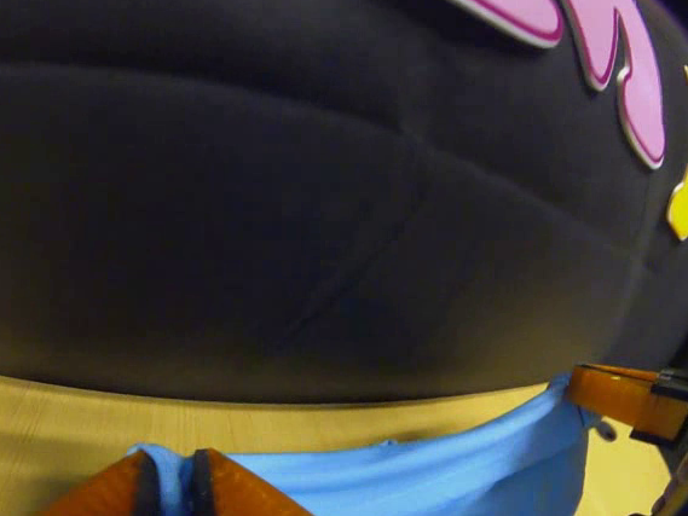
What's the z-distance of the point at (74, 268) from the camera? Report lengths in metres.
0.147 metres

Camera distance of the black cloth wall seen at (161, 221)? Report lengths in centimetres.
14.6 centimetres

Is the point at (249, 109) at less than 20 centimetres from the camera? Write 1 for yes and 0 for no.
1

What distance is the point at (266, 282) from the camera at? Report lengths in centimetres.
19.0 centimetres

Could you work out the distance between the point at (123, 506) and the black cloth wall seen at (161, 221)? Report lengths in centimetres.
12.3 centimetres

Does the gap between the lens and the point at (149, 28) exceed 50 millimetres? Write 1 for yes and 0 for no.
1

